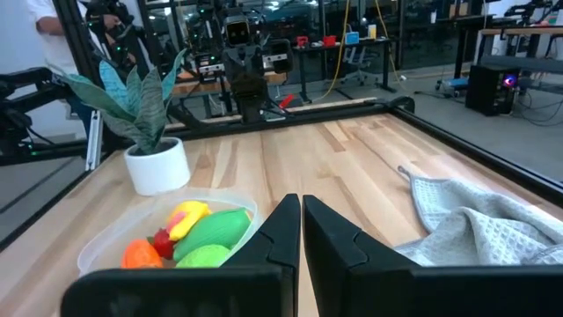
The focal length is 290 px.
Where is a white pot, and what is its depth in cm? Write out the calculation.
Pixel: (159, 171)
Endpoints: (130, 174), (185, 159)
Span in pixels = √((185 − 130)² + (174 − 159)²) = 57 px
Physical span ≈ 9.2 cm
Distance from the camera = focal length × physical span / span in pixels = 290 × 9.2 / 57 = 46.8 cm
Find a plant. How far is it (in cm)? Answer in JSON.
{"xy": [132, 106], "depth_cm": 44.8}
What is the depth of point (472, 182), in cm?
42.2
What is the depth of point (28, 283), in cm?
33.2
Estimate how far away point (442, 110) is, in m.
3.30
